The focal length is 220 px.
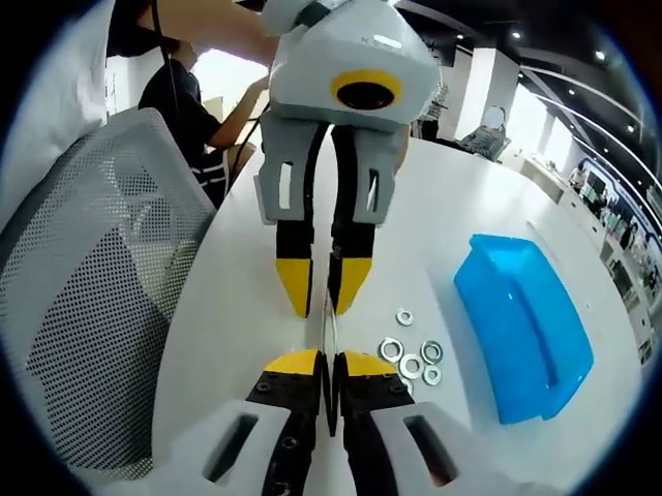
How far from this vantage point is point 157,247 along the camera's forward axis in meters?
0.16

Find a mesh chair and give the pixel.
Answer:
(94, 258)

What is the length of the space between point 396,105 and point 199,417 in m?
0.20

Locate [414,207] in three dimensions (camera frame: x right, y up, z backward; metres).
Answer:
(0.113, 0.063, -0.284)

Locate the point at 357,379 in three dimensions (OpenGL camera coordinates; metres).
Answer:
(0.010, -0.051, -0.078)

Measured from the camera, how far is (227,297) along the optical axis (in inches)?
6.14

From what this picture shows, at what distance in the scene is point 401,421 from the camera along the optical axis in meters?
0.05

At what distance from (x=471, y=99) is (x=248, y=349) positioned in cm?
467.9

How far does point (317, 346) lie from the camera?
0.451 feet

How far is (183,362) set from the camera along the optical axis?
11.2 cm

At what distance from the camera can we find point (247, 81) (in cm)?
279.8

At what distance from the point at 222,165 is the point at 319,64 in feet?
2.14

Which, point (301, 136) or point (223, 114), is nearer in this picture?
point (301, 136)

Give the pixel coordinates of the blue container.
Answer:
(522,324)

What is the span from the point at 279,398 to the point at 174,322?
12.4 centimetres

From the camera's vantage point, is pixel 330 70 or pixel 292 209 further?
pixel 292 209

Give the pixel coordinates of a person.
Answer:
[176, 82]

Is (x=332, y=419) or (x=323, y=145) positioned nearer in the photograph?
(x=332, y=419)

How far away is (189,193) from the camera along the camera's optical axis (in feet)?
0.66

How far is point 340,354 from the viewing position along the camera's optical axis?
0.11 meters
